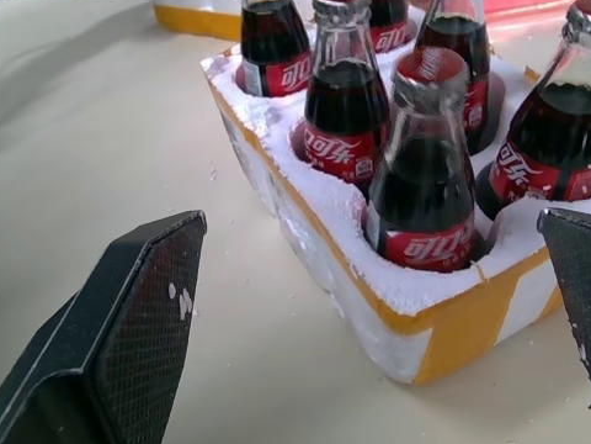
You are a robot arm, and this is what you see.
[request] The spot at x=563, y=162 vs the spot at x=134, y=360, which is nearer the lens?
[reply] the spot at x=134, y=360
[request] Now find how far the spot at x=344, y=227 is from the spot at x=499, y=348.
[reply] 0.121 m
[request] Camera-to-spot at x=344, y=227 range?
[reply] 0.224 m
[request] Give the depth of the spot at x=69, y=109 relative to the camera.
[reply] 0.493 m
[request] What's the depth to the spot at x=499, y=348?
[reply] 0.269 m
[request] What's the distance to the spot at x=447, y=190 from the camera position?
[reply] 0.195 m
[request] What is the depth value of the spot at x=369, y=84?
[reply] 0.238 m
